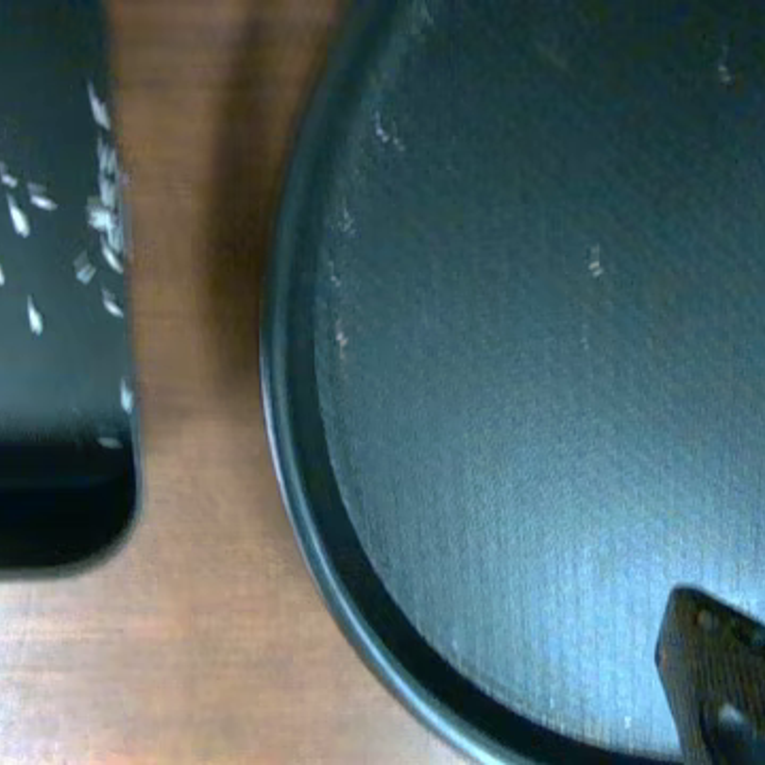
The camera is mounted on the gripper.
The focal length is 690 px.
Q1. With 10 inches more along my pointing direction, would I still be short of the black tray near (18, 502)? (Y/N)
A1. N

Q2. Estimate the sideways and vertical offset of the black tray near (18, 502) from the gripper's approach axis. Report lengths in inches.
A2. left by 3.7 inches; down by 2.0 inches

